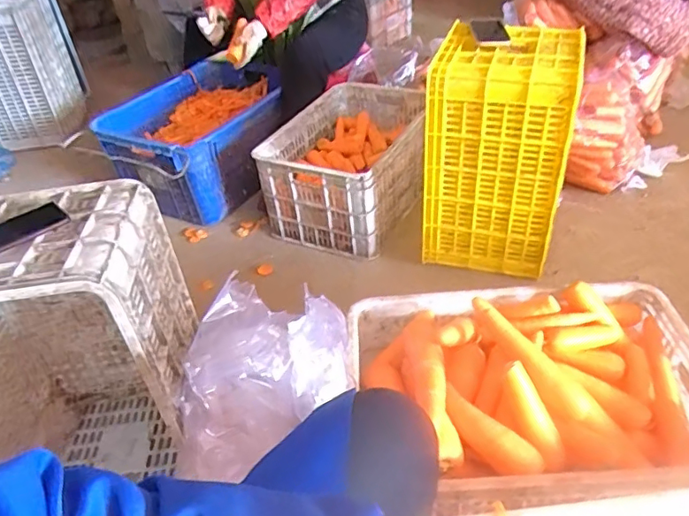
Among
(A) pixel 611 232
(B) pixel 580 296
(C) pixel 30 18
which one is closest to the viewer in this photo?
(B) pixel 580 296

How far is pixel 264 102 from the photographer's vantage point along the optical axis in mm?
1651

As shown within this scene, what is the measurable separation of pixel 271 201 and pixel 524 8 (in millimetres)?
1149

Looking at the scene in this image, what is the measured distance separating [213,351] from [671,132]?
1.76 metres

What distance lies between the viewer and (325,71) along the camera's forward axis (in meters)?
2.05

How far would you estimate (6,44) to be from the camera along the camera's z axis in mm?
2241

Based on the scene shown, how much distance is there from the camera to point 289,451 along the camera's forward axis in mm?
542

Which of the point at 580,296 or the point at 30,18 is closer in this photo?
the point at 580,296

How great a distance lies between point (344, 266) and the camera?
4.973ft

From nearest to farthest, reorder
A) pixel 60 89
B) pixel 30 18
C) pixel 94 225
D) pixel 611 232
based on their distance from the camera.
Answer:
pixel 94 225
pixel 611 232
pixel 30 18
pixel 60 89

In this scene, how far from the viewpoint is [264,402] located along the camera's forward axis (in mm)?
880

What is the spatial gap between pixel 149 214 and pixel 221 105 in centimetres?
108.1

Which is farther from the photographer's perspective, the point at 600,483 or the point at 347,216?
the point at 347,216

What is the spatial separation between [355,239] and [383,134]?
1.363 ft

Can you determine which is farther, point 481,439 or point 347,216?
point 347,216

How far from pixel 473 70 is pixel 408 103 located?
1.868ft

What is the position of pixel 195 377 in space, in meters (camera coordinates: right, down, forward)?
(-0.238, 0.192, 0.880)

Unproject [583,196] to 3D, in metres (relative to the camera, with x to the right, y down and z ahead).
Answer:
(0.691, -0.178, 1.593)

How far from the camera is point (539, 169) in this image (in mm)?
1196

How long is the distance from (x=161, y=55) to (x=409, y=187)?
135.8 centimetres

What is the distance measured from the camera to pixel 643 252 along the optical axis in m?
1.44

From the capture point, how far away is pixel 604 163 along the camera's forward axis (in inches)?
60.87

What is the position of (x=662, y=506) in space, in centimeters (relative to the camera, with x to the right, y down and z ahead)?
(34.7, 27.2, 60.2)
